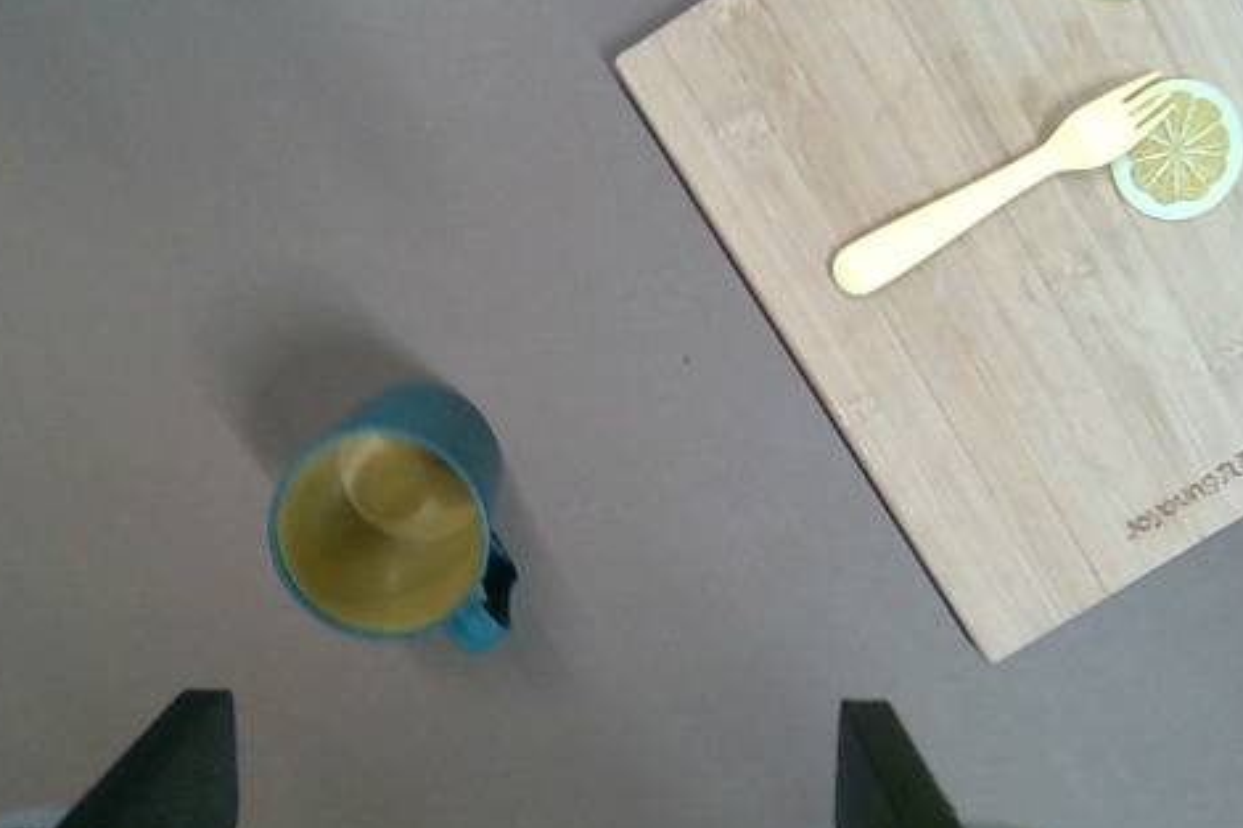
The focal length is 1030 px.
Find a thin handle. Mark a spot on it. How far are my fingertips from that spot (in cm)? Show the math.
Where the fingertips would meet: pixel (538, 753), depth ~ 16.4 cm
Thin handle: pixel (903, 242), depth ~ 43.7 cm
Ahead = object depth - fingertip depth = 43.7 - 16.4 = 27.3 cm
Right of the fingertips ~ 13.8 cm
Down from the fingertips ~ -11.5 cm
Straight-line distance = sqrt(ahead**2 + right**2 + down**2) = sqrt(27.3**2 + 13.8**2 + (-11.5)**2) = 32.7 cm
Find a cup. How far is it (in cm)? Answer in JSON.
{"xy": [387, 546], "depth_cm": 46.2}
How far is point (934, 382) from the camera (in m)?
0.455
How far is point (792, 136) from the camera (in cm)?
43.4
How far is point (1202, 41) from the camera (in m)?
0.429
